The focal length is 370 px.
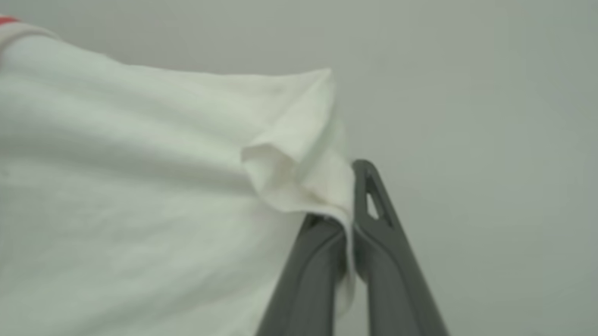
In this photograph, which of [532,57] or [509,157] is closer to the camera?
[532,57]

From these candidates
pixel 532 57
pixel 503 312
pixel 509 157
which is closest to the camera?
pixel 532 57

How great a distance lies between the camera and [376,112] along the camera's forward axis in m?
0.395

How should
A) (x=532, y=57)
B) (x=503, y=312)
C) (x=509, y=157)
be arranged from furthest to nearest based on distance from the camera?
(x=503, y=312), (x=509, y=157), (x=532, y=57)

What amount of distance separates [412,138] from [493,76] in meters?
0.107

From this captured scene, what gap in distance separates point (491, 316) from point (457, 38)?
35.0 centimetres

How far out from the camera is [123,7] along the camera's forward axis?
0.396m

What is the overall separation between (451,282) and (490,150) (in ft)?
0.587

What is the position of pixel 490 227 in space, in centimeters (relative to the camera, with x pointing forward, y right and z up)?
(42.1, 22.9, -7.2)

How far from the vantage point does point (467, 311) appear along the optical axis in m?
0.462

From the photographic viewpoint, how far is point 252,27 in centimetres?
38.2

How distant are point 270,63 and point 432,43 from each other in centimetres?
17.0

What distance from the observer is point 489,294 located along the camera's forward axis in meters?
0.446

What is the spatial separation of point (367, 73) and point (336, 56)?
37 millimetres

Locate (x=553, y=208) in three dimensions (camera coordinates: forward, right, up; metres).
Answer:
(0.403, 0.300, -0.049)

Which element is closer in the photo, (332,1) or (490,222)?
(332,1)

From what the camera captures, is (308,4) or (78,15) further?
(78,15)

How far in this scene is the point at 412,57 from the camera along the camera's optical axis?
0.369 m

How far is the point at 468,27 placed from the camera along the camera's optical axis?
351 millimetres

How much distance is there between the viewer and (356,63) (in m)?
0.379

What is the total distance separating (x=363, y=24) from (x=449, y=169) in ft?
0.613

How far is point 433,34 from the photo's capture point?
1.176 ft

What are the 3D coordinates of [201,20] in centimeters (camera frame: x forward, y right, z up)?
(38.8, -9.9, 15.2)
